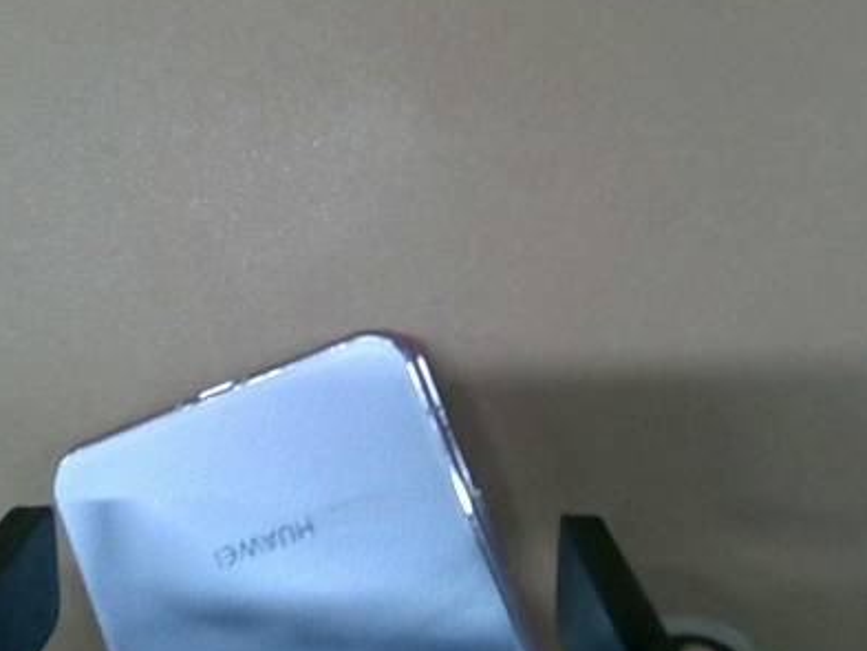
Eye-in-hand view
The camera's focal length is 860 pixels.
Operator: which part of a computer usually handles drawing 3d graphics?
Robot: the gpu
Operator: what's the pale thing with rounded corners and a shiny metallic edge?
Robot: a phone
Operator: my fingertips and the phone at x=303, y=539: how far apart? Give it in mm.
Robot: About 9 millimeters.
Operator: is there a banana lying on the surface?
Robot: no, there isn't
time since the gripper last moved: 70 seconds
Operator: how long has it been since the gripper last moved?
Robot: 70 seconds
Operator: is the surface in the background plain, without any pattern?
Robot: yes, it's plain
